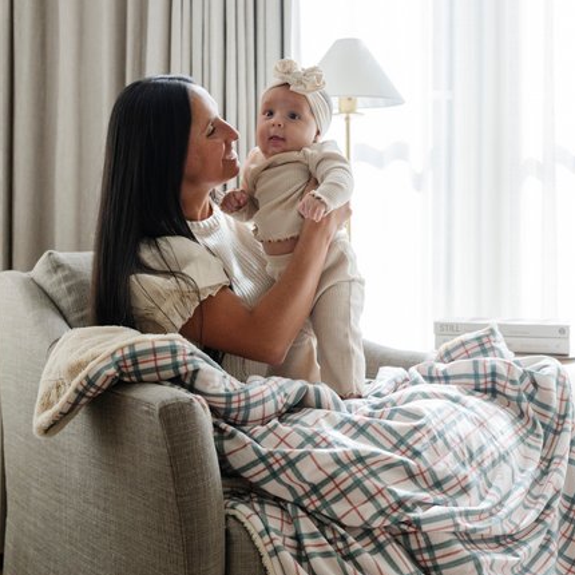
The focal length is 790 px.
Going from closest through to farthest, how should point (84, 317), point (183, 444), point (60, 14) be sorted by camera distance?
point (183, 444) < point (84, 317) < point (60, 14)

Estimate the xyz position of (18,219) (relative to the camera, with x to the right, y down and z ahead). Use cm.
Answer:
(-77, -19, 227)

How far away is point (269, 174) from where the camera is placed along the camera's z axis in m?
1.60

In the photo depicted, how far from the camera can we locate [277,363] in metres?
1.42

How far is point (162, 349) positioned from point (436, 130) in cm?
158

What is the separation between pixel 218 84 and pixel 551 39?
3.33 ft

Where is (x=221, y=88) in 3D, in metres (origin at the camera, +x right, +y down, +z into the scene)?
(-0.19, -0.58, 2.33)

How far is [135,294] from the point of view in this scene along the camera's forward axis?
1.33 metres

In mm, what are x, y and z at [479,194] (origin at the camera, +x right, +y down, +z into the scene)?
(594, -287, 2455)

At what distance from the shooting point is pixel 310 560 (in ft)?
3.52

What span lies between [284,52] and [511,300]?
40.2 inches

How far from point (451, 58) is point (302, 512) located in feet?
5.76

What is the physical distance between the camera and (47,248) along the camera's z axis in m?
2.31

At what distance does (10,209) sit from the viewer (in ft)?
7.56

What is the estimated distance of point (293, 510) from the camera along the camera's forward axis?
112 cm

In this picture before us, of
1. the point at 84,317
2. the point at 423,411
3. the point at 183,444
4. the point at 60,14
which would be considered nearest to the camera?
the point at 183,444

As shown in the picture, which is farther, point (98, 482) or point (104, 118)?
point (104, 118)

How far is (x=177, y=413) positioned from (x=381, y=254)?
1563mm

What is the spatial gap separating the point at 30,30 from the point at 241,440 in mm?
1642

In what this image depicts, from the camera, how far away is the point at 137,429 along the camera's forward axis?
1.08m

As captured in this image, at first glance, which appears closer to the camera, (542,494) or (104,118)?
(542,494)

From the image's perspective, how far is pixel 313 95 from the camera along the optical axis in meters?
1.61

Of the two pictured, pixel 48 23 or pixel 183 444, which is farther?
pixel 48 23
